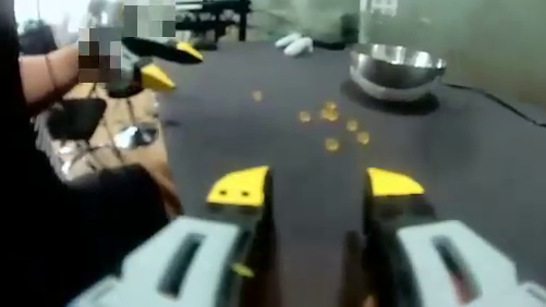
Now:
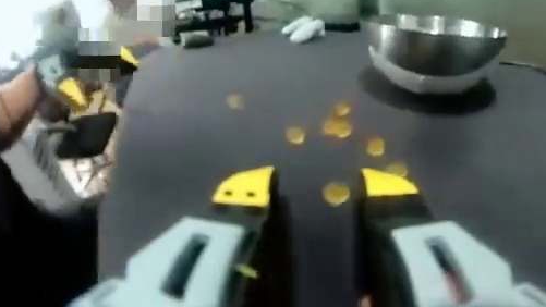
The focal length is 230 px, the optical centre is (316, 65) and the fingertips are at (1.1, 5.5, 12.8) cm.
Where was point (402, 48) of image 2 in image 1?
[372, 70]
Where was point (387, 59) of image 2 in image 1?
[361, 75]
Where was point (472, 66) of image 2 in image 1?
[416, 84]
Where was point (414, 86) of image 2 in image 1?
[378, 94]
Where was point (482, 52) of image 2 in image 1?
[425, 76]
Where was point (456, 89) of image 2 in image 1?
[404, 98]
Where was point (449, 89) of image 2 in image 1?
[400, 98]
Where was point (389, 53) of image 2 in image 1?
[363, 72]
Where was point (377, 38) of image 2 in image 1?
[356, 61]
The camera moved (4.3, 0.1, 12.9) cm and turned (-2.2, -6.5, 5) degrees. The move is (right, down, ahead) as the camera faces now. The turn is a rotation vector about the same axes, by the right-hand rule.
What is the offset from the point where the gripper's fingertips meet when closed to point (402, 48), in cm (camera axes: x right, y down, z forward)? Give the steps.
Match in image 1: (372, 70)
Lens distortion: small
Corrected for the turn = (372, 70) rotated by (2.2, 6.5, -5) degrees = (400, 55)
Parallax in y = 55 - 48 = 7 px, too small to triangulate
Estimated depth ≈ 21.5 cm
Right of the camera ≈ 8.5 cm
Down from the camera ≈ -1.7 cm
Offset = (right, down, depth) - fingertips = (8.5, -1.7, 21.5) - (1.1, 5.5, 12.8) = (7.4, -7.2, 8.7) cm
Between the fingers? no
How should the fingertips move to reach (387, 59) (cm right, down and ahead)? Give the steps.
Match in image 1: (361, 75)
Lens distortion: small
Corrected for the turn = (361, 75) rotated by (2.2, 6.5, -5) degrees = (389, 61)
Parallax in x = 389 - 387 = 2 px, too small to triangulate
Estimated depth ≈ 24.0 cm
Right of the camera ≈ 7.7 cm
Down from the camera ≈ -0.7 cm
Offset = (right, down, depth) - fingertips = (7.7, -0.7, 24.0) - (1.1, 5.5, 12.8) = (6.6, -6.2, 11.2) cm
Between the fingers? no
